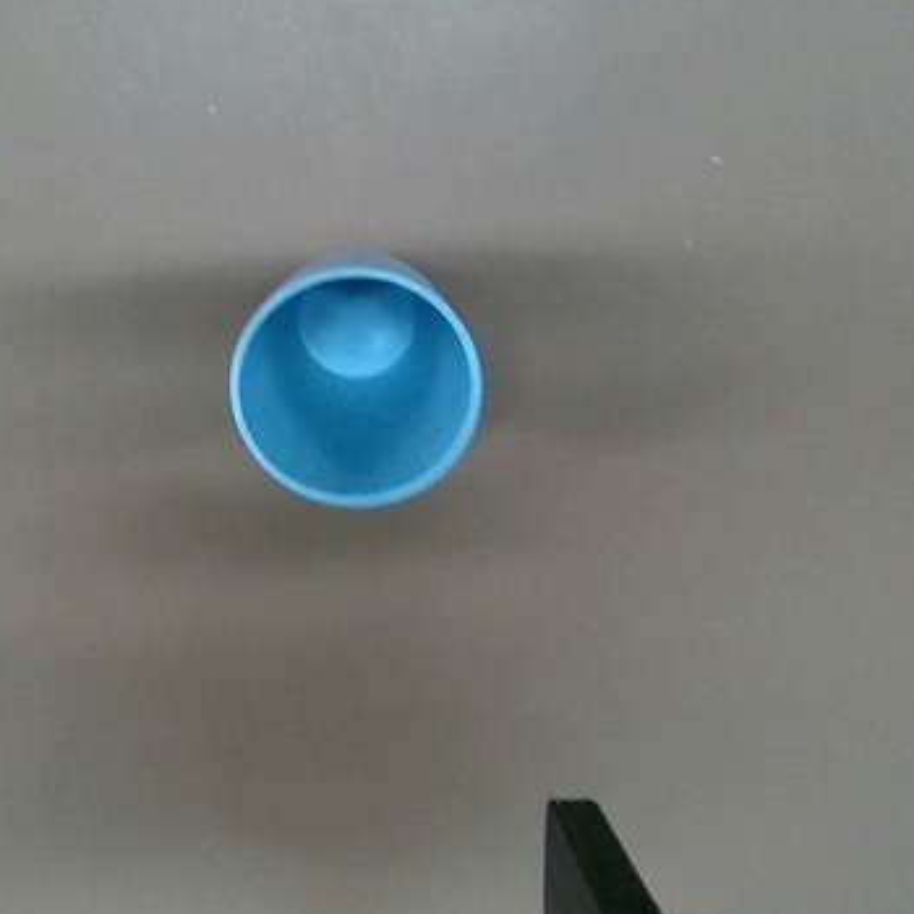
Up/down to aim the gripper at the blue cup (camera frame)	Up.
